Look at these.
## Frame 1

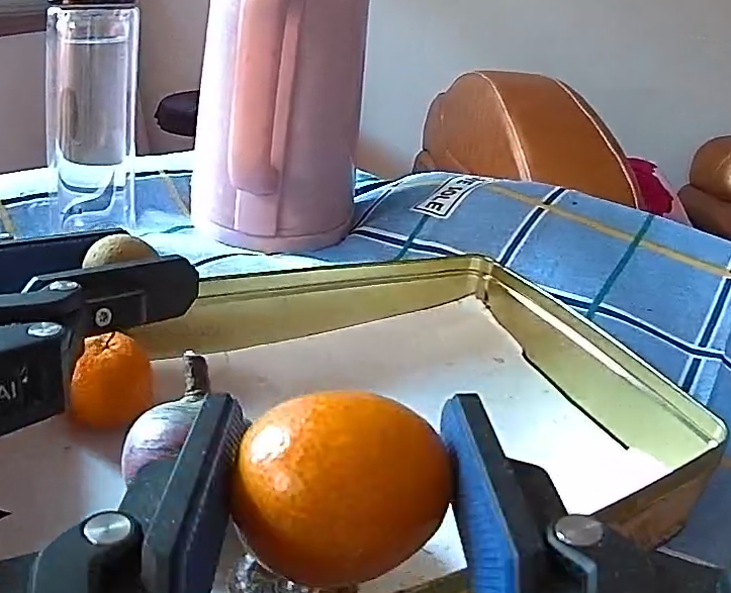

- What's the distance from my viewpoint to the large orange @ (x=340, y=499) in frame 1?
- Approx. 93 millimetres.
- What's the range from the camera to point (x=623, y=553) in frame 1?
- Approx. 73 millimetres.
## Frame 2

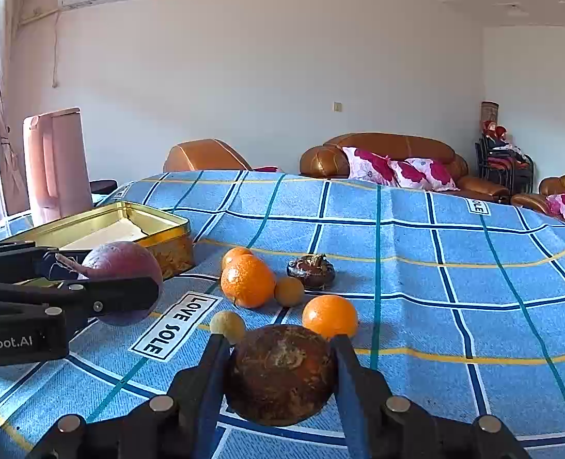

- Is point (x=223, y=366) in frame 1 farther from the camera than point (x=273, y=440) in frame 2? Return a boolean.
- True
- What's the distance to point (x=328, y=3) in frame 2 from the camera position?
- Approx. 2507 millimetres.
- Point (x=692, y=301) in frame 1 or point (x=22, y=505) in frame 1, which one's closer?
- Point (x=22, y=505) in frame 1.
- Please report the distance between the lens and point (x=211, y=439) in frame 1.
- Approx. 101 millimetres.
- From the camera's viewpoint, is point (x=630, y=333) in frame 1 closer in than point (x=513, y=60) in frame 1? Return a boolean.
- True
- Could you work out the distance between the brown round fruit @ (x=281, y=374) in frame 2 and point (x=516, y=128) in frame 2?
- Approx. 4607 millimetres.
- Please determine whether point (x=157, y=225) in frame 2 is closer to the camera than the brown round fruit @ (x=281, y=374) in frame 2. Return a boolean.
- False
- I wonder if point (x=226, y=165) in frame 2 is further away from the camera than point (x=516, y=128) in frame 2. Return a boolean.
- False
